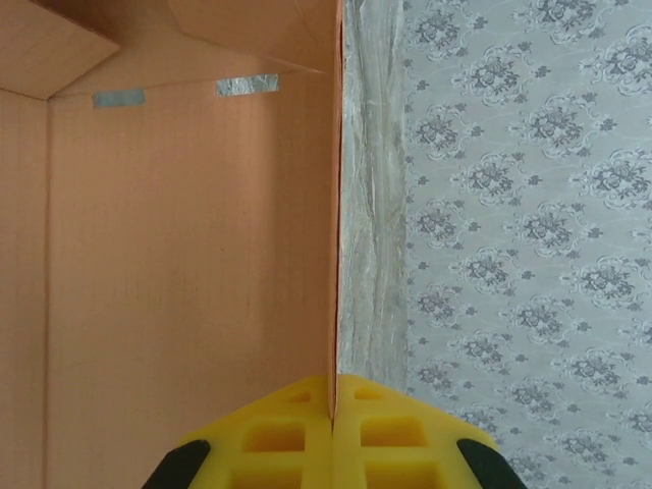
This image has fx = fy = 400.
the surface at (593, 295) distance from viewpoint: 461 millimeters
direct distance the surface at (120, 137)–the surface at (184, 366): 77 millimeters
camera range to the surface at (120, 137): 126 millimeters
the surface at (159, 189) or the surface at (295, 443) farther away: the surface at (159, 189)
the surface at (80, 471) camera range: 138 millimeters
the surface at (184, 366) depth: 130 millimeters
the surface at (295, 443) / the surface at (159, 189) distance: 91 millimeters
